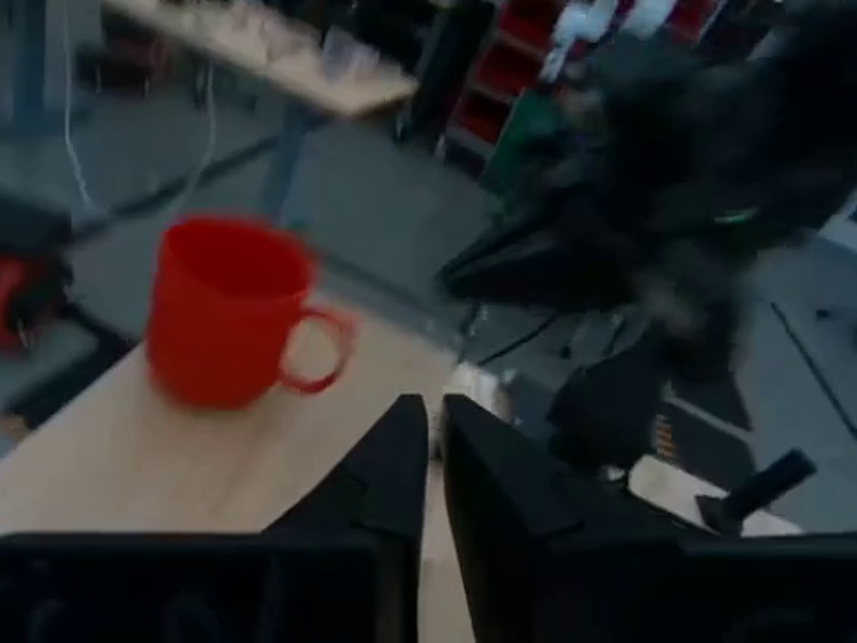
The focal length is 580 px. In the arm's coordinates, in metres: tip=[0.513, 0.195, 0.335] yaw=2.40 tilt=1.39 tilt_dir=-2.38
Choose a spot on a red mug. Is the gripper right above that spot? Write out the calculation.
Red mug: pixel (236, 267)
Spot straight below the gripper: below the image
Gap right in the image ≈ -0.074 m
Gap up in the image ≈ 0.247 m
Image right, in the arm's axes = (cos(yaw), sin(yaw)) = (cos(2.40), sin(2.40)) = (-0.737, 0.675)
Image up, in the arm's axes = (-sin(yaw), cos(yaw)) = (-0.675, -0.737)
Move = gap right × image right + gap up × image up = -0.074 × (-0.737, 0.675) + 0.247 × (-0.675, -0.737) = (-0.112, -0.232) m
Goal = tip + move = (0.513, 0.195) + (-0.112, -0.232) = (0.401, -0.037) m
Distance to move = √((-0.112)² + (-0.232)²) = 0.258 m
Lined up (within 0.02 m)? 0.258 ≥ 0.02, so no
